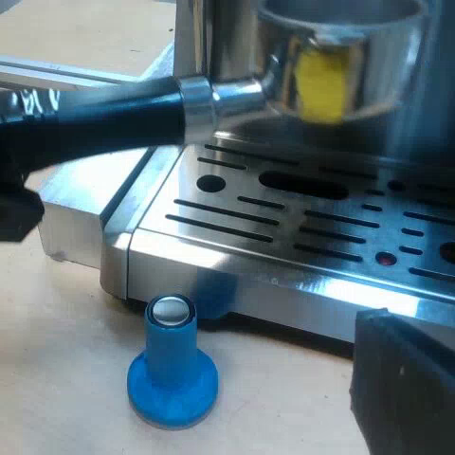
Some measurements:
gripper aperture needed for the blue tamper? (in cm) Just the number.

4.6

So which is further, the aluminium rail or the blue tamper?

aluminium rail

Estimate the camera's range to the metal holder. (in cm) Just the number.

18.5

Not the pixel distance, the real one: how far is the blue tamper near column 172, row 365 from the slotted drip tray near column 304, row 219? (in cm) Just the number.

12.2

